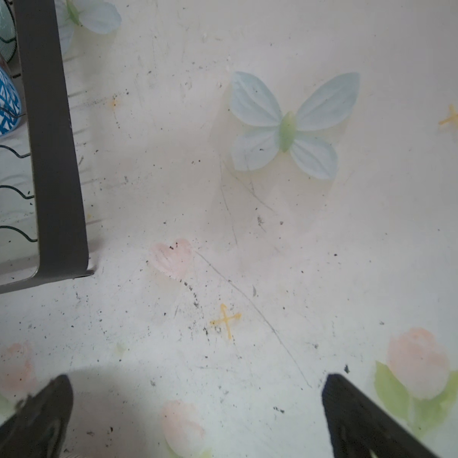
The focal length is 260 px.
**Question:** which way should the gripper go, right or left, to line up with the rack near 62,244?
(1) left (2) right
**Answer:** 1

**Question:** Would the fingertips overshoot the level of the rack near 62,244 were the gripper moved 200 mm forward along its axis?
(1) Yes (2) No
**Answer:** 1

